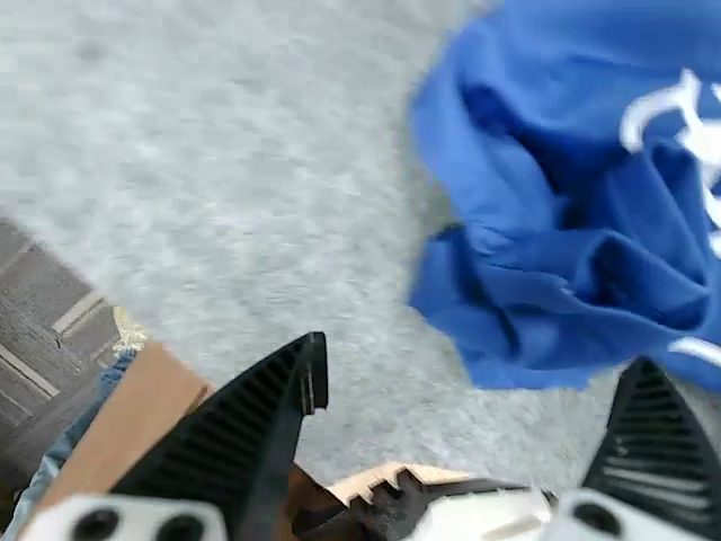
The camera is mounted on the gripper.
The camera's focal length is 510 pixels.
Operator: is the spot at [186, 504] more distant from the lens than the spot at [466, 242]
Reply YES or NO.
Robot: NO.
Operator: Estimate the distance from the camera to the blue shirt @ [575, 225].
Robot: 0.217m or so.
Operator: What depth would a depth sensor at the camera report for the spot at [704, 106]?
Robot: Roughly 0.192m from the viewpoint.
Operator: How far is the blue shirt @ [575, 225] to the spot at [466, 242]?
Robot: The distance is about 0.046m.
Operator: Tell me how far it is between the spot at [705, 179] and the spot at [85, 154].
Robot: Estimated: 0.248m.
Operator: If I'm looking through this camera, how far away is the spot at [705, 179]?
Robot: Somewhere near 0.201m.
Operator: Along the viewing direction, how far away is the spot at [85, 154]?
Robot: Around 0.211m.
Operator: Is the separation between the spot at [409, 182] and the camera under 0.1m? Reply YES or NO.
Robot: NO.
